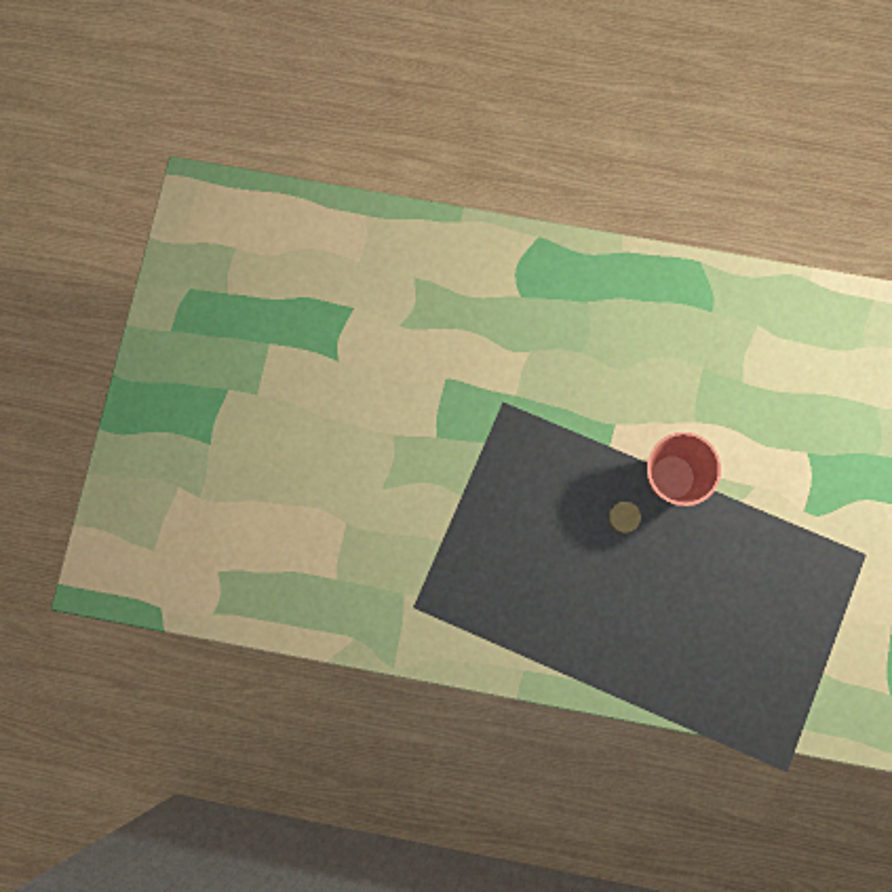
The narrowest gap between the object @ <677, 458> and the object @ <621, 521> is 2.3 cm.
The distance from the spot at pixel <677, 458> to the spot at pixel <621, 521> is 9.7 cm.
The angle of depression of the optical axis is 81°.
